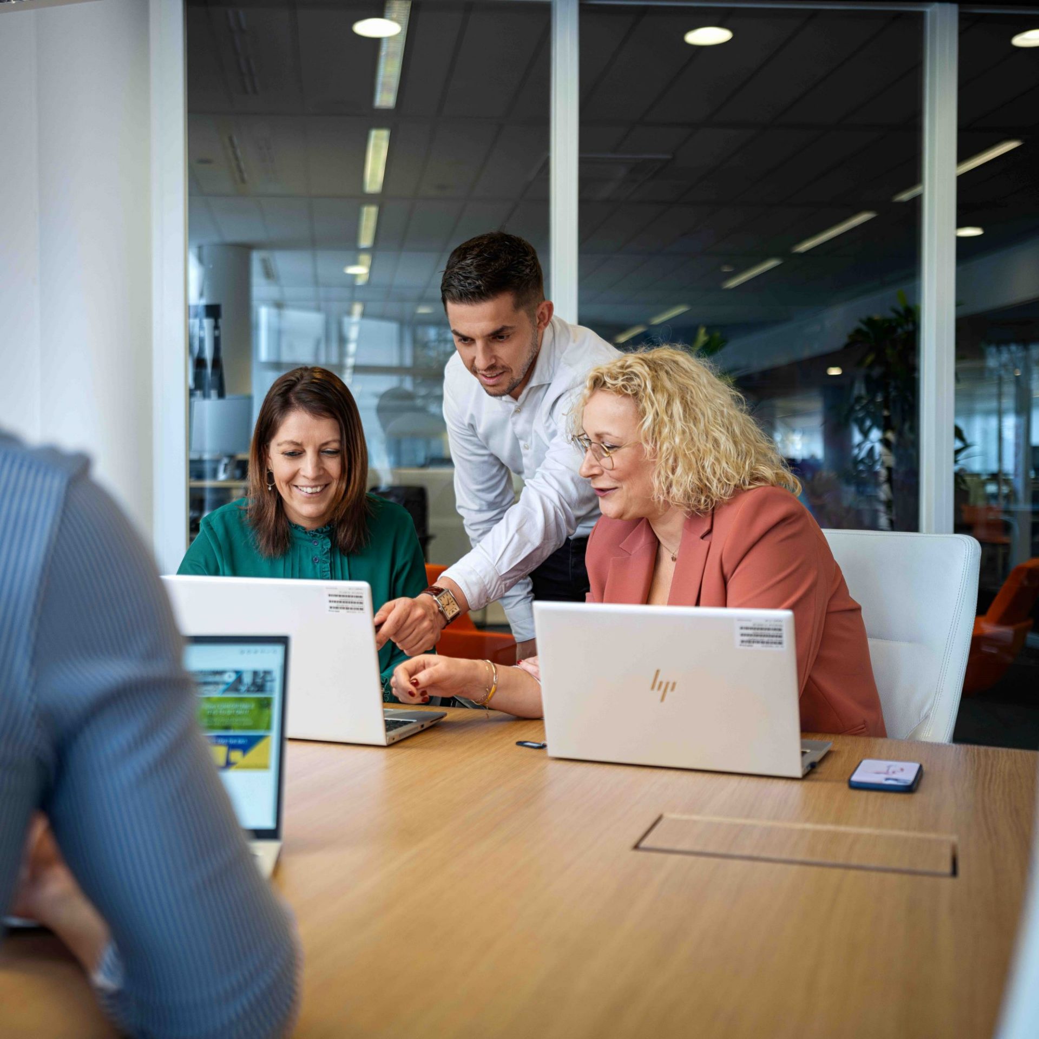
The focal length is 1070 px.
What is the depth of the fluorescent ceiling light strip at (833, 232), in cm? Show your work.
Endpoints: (792, 253), (874, 211)
True span ≈ 36.3 cm
Span in the image = √((874 - 792)² + (253 - 211)²) = 92 px
Distance = focal length · true span / span in the image = 1070 · 36.3 / 92 = 422.2 cm
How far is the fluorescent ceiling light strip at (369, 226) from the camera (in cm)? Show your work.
Endpoints: (370, 204), (364, 249)
True span ≈ 17.4 cm
Span in the image = √((370 - 364)² + (249 - 204)²) = 45 px
Distance = focal length · true span / span in the image = 1070 · 17.4 / 45 = 413.7 cm
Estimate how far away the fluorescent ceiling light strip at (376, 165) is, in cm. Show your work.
Endpoints: (380, 128), (370, 194)
True span ≈ 25.6 cm
Span in the image = √((380 - 370)² + (194 - 128)²) = 67 px
Distance = focal length · true span / span in the image = 1070 · 25.6 / 67 = 408.8 cm
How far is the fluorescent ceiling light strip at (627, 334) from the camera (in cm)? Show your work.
Endpoints: (613, 342), (645, 326)
True span ≈ 14.0 cm
Span in the image = √((645 - 613)² + (342 - 326)²) = 36 px
Distance = focal length · true span / span in the image = 1070 · 14.0 / 36 = 416.1 cm
